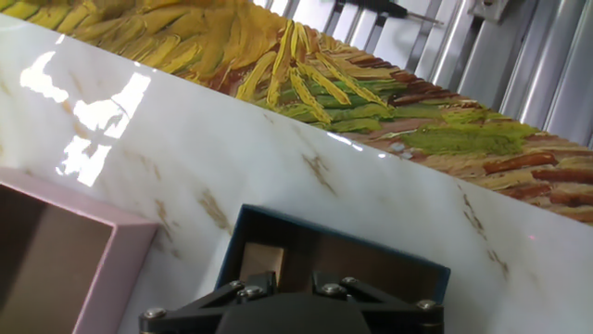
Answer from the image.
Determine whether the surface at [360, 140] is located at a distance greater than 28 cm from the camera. Yes
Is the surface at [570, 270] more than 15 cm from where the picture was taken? Yes
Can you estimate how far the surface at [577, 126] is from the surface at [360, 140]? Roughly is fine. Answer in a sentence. They're about 18 cm apart.
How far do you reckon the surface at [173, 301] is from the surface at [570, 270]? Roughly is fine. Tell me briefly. roughly 33 cm
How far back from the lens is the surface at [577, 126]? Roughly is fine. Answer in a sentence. The depth is 35 cm.
